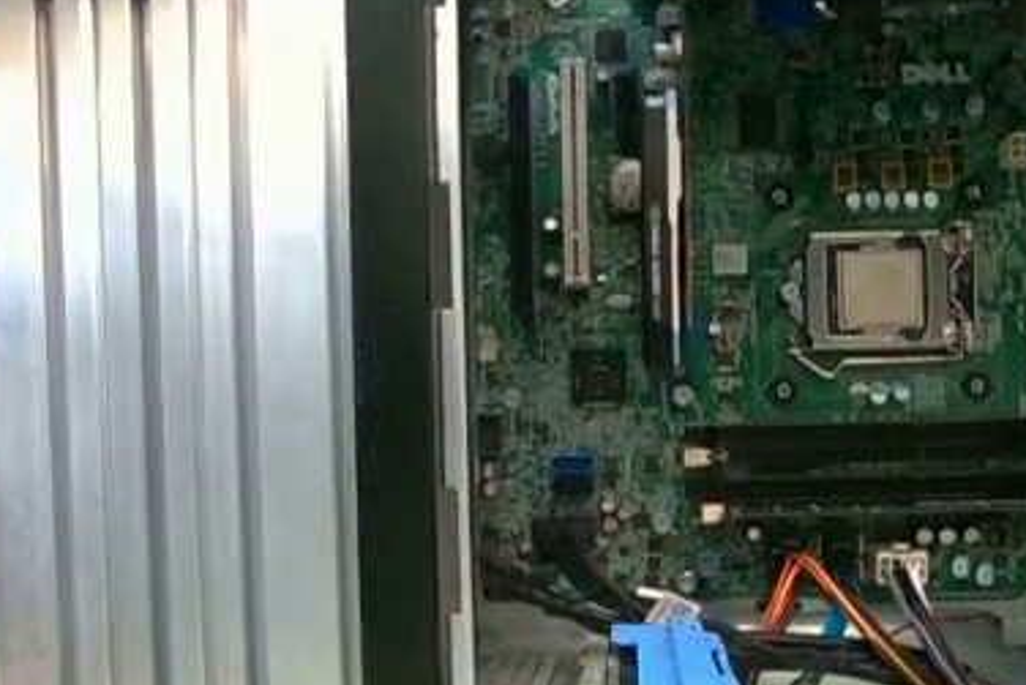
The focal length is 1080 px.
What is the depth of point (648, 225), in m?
0.352
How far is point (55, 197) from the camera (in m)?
0.441
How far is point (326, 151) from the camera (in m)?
0.436
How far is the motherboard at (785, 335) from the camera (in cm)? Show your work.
Physical size ≈ 20.1 cm
Edge pixels: (785, 28), (785, 552)
Size in the image = 552 - 28 = 524 px
Distance = focal length * physical size / size in the image = 1080 * 20.1 / 524 = 41.4 cm
